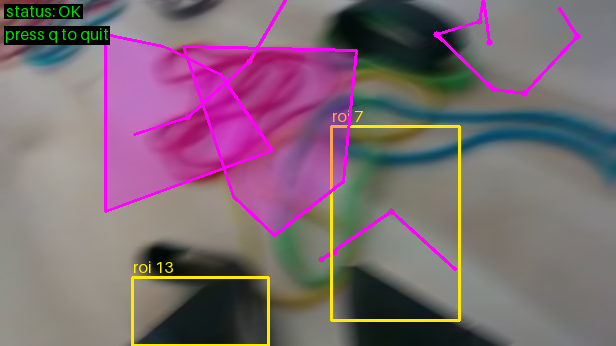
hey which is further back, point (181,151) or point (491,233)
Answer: point (181,151)
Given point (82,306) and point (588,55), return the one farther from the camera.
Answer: point (588,55)
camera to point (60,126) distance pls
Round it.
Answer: about 23 centimetres
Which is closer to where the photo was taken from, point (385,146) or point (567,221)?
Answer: point (567,221)
